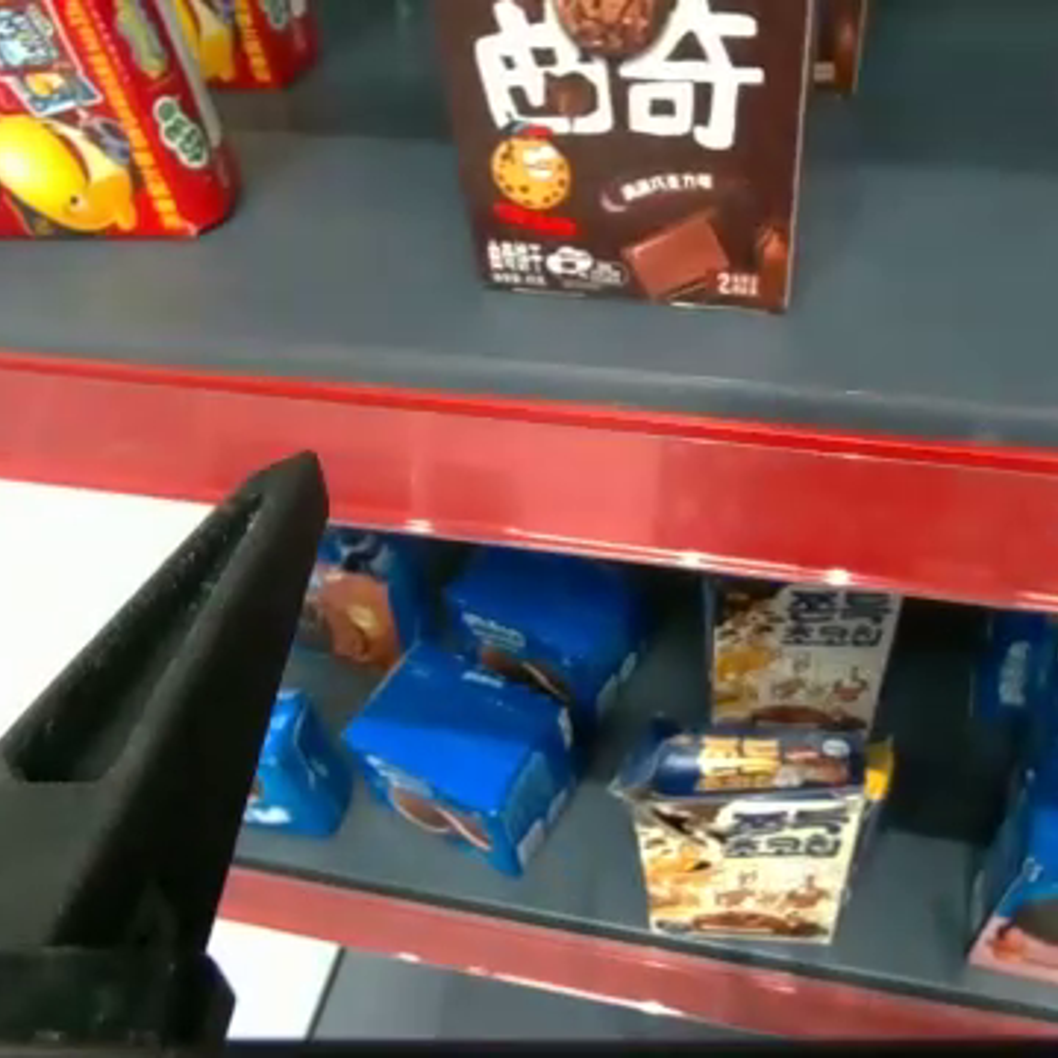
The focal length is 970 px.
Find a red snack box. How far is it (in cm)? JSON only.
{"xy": [627, 101], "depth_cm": 22.4}
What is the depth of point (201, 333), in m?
0.26
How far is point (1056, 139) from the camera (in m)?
0.31
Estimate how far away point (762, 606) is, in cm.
52.3
